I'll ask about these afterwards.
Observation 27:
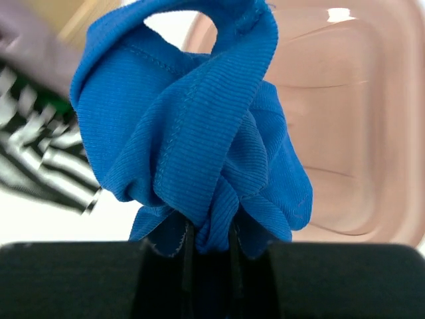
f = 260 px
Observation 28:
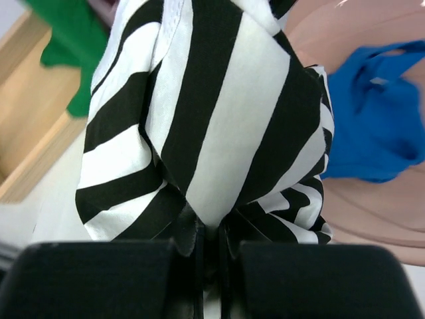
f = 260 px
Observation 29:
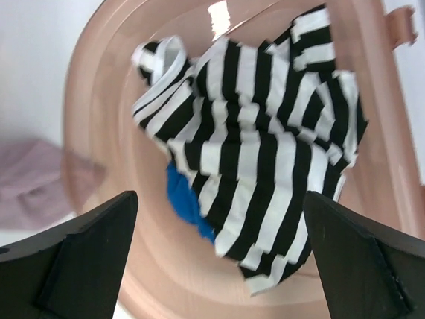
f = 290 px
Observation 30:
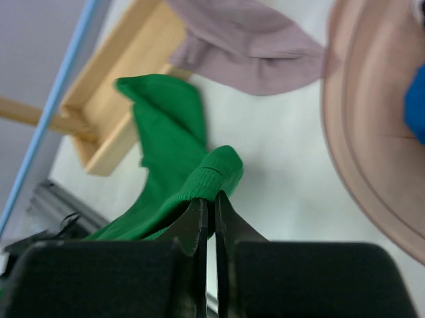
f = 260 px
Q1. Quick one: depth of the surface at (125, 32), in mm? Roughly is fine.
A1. 596 mm

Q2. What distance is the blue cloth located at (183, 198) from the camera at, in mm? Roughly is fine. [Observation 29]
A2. 356 mm

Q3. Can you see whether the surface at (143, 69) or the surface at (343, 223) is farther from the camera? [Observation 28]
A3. The surface at (343, 223)

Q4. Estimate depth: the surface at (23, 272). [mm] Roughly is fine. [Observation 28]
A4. 31 mm

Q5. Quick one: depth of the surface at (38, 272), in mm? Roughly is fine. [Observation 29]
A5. 72 mm

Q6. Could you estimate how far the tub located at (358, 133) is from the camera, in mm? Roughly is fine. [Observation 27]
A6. 450 mm

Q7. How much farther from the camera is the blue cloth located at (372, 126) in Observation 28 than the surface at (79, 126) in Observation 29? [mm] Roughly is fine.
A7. 74 mm

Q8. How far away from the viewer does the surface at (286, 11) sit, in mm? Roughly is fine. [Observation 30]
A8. 426 mm

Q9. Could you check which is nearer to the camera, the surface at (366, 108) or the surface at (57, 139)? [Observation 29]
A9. The surface at (366, 108)

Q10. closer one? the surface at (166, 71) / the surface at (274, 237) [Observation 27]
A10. The surface at (274, 237)

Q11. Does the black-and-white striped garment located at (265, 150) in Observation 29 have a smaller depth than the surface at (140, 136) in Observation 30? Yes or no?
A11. Yes

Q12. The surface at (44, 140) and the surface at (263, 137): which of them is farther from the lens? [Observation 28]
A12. The surface at (44, 140)

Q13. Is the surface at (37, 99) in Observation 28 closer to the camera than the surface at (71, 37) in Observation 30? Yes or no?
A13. Yes

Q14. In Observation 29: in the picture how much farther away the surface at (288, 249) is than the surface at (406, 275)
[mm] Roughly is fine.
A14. 246 mm

